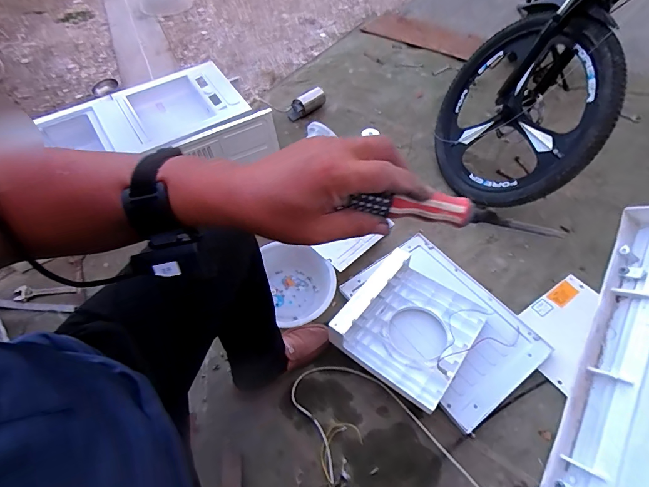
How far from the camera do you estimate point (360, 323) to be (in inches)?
36.15

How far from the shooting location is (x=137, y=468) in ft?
0.98

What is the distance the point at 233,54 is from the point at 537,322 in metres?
1.95

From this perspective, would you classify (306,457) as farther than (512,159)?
No

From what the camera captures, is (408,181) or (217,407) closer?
(408,181)

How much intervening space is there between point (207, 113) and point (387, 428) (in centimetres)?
112.4

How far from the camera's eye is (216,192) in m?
0.27

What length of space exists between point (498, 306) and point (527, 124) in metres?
0.52

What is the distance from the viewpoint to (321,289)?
1.02m

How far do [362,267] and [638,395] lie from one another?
762 millimetres

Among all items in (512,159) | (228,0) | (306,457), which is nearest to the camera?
(306,457)

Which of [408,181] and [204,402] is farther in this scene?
[204,402]

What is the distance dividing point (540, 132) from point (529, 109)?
0.329ft

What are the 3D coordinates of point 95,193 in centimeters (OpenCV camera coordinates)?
(-18.0, -4.0, 28.0)

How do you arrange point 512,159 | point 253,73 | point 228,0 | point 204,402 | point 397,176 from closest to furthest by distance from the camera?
point 397,176
point 204,402
point 512,159
point 253,73
point 228,0

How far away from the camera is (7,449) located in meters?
0.20

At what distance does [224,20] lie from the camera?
2233mm

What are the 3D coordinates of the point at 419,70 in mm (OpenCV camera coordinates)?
(438, -799, 1677)

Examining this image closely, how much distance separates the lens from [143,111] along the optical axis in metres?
1.25

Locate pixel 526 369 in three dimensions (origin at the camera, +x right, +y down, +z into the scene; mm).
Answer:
(451, 281, 847)

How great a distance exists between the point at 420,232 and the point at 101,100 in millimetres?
1139

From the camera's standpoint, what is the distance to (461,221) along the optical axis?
299 millimetres

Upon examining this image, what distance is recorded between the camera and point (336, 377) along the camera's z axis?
2.872 feet
